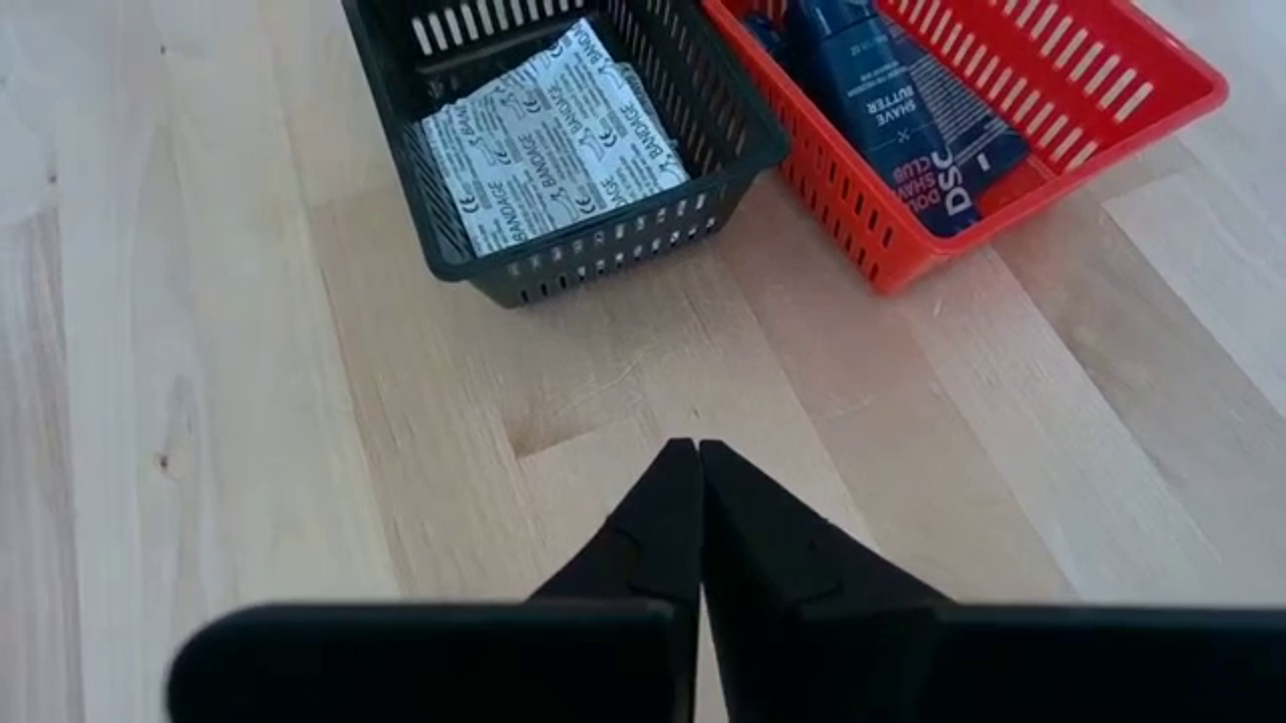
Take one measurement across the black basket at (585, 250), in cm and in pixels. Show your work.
True size ≈ 11.2 cm
Edge pixels: (394, 166), (732, 55)
Size in pixels = √((732 − 394)² + (166 − 55)²) = 356 px
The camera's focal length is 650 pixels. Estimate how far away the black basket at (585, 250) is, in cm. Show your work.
Depth = focal length × true size ÷ size in pixels = 650 × 11.2 ÷ 356 = 20.4 cm
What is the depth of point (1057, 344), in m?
0.222
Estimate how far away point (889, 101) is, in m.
0.216
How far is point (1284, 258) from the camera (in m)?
0.232
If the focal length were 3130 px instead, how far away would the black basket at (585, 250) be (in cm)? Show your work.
Depth = focal length × true size ÷ size in pixels = 3130 × 11.2 ÷ 356 = 98.5 cm
